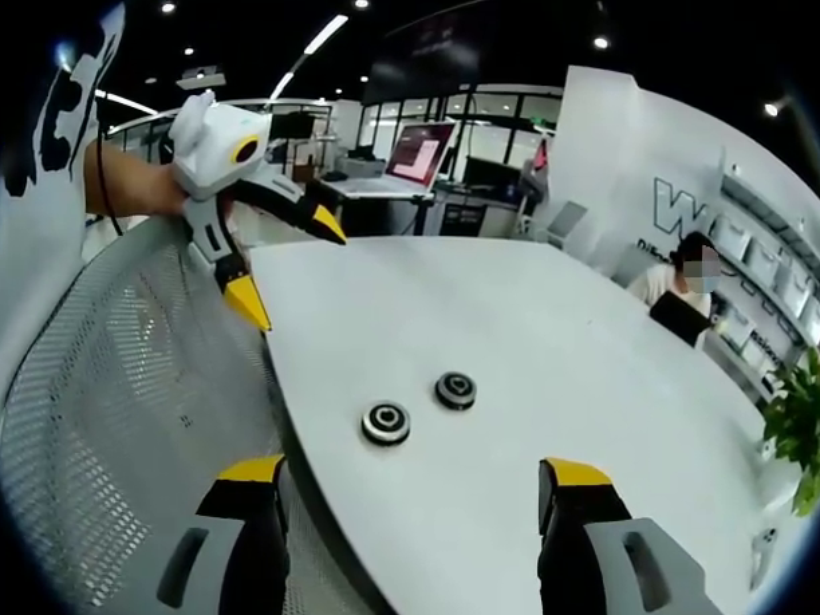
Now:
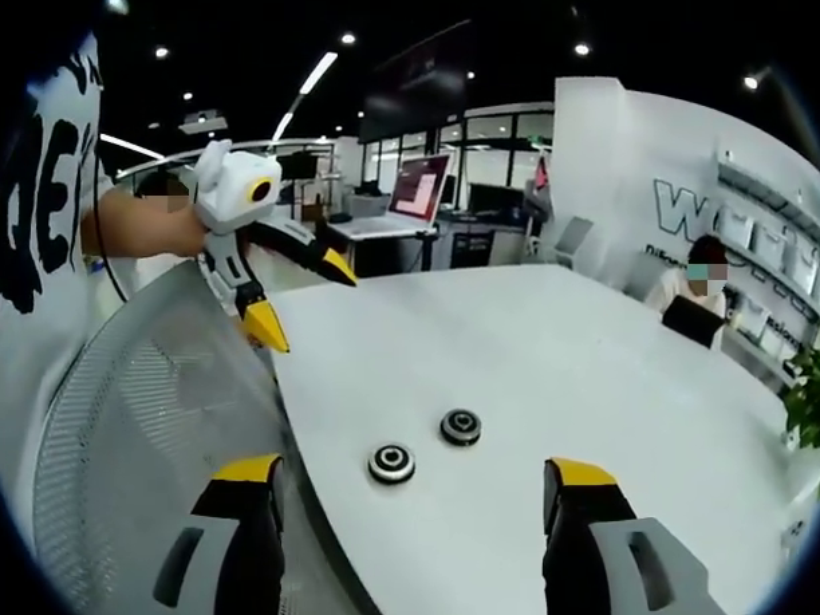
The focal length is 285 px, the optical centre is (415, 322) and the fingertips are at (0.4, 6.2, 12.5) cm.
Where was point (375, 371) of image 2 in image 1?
[367, 329]
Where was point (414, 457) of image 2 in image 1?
[409, 418]
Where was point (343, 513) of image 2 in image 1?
[334, 477]
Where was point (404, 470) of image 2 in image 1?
[399, 432]
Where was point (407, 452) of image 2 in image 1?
[403, 412]
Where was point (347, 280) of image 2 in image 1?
[337, 239]
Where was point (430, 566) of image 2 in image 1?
[424, 536]
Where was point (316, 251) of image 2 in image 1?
[306, 209]
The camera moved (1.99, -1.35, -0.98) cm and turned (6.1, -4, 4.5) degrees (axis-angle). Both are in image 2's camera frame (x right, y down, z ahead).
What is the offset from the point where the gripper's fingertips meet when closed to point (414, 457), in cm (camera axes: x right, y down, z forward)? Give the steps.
Same point in image 1: (409, 418)
Lens distortion: small
Corrected for the turn = (409, 418) rotated by (-6.1, 4, -4.5) degrees = (438, 453)
Shift in x = 438 - 414 = 24 px
Pixels from centre = 438 - 415 = 23 px
Depth = (focal length * move right - pixels from centre * move ahead) / shift = (285 * 1.99 - 23 * (-0.98)) / 24 = (567.15 - (-22.54)) / 24 = 589.69 / 24 = 24.6 cm
Right of the camera ~ -0.1 cm
Down from the camera ~ 12.6 cm
From the fingertips = (right, down, depth) - fingertips = (-0.1, 12.6, 24.6) - (0.4, 6.2, 12.5) = (-0.5, 6.4, 12.1) cm
Between the fingers? no
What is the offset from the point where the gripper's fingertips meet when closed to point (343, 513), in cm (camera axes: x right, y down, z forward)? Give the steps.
Same point in image 1: (334, 477)
Lens distortion: too large to triangulate
Depth ~ 19.5 cm
Right of the camera ~ -6.0 cm
Down from the camera ~ 16.0 cm
From the fingertips = (right, down, depth) - fingertips = (-6.0, 16.0, 19.5) - (0.4, 6.2, 12.5) = (-6.4, 9.8, 7.0) cm
Between the fingers? no
